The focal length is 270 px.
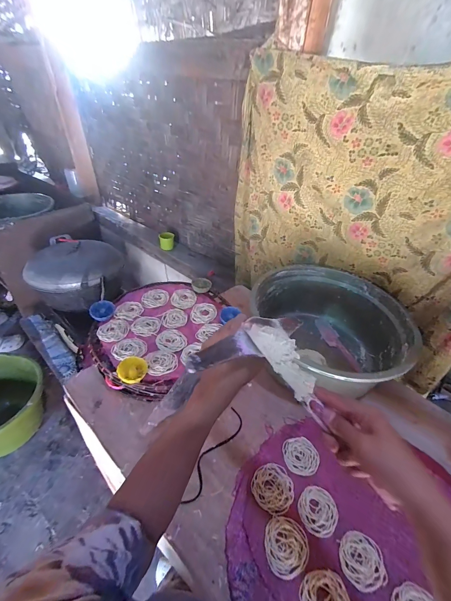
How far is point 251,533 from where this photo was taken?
47.7 cm

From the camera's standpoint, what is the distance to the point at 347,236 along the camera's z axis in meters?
0.78

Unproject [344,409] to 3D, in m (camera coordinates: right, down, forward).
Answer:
(0.142, 0.130, 0.325)

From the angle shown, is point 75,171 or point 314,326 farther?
point 75,171

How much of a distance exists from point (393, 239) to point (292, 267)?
286mm

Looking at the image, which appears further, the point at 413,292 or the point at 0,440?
the point at 0,440

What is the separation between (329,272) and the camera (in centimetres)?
87.1

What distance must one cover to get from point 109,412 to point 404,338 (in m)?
0.74

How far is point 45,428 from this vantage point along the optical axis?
152.6cm

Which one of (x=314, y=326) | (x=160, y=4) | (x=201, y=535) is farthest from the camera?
(x=160, y=4)

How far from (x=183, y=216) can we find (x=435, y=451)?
4.205 ft

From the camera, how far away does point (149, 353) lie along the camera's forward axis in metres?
0.66

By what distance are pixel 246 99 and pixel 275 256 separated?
486 mm

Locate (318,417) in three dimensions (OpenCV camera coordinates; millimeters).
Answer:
(114, 143, 334)

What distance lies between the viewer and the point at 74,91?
4.883 ft

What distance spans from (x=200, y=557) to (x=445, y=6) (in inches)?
42.60

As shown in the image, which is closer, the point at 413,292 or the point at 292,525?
the point at 292,525

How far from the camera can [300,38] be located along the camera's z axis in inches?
25.24

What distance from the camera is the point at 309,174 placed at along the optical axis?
0.76 metres

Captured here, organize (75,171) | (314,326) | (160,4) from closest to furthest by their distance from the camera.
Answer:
1. (314,326)
2. (160,4)
3. (75,171)

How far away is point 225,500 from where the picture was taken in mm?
512

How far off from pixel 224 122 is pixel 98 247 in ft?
2.95

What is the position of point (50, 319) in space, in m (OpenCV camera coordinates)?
(-0.948, 0.103, 1.480)
